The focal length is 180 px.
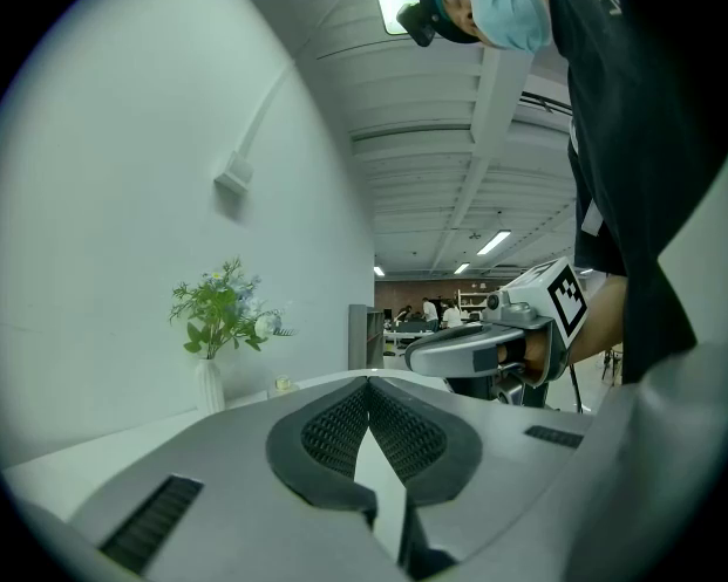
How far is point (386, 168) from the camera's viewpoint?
76.82 inches

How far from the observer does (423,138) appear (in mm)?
1335

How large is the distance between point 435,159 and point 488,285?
4273 mm

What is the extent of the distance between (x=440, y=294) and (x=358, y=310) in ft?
13.588

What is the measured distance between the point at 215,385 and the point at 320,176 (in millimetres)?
1087

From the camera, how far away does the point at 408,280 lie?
16.794ft

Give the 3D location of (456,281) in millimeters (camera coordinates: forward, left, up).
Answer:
(4761, -2671, 276)

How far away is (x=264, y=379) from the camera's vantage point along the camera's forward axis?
1.660 feet

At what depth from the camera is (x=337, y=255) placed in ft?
3.903

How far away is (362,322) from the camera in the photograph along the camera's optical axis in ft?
4.444

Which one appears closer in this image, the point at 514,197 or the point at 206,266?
the point at 206,266

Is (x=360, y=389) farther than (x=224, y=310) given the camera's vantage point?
No

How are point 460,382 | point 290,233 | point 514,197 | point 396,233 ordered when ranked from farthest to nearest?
point 396,233, point 514,197, point 290,233, point 460,382

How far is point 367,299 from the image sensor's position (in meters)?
2.046

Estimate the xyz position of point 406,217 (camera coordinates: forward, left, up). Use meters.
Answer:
(3.107, -0.780, 1.377)

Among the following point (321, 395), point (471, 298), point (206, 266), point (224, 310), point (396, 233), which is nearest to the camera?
point (321, 395)

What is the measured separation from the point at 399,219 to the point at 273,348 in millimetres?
3208

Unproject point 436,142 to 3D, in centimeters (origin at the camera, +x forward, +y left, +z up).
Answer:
(129.9, -67.0, 139.5)

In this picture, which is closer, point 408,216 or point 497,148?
point 497,148

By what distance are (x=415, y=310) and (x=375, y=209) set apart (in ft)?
10.380

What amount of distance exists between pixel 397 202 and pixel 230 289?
9.532ft

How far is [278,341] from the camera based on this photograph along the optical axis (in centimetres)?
59.9

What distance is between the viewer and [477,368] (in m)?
0.125
